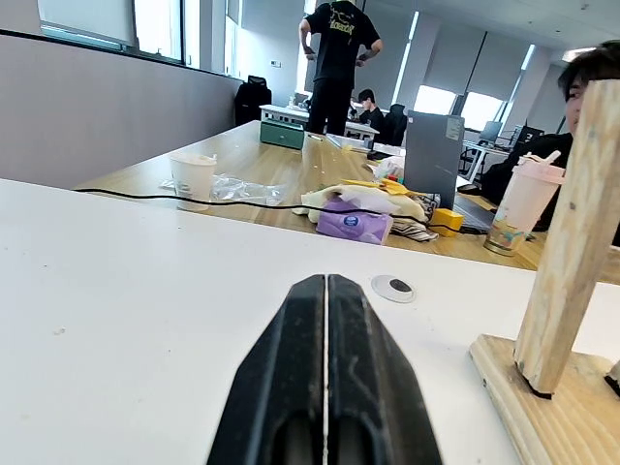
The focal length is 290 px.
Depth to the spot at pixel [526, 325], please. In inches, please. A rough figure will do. 9 inches
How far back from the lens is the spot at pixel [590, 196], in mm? 180 millimeters
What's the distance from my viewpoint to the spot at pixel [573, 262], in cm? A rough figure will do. 19 centimeters
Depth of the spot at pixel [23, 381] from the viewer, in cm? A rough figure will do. 19 centimeters
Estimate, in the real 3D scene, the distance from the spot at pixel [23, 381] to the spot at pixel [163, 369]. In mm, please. 82 millimeters
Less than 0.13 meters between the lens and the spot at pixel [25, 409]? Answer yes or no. no
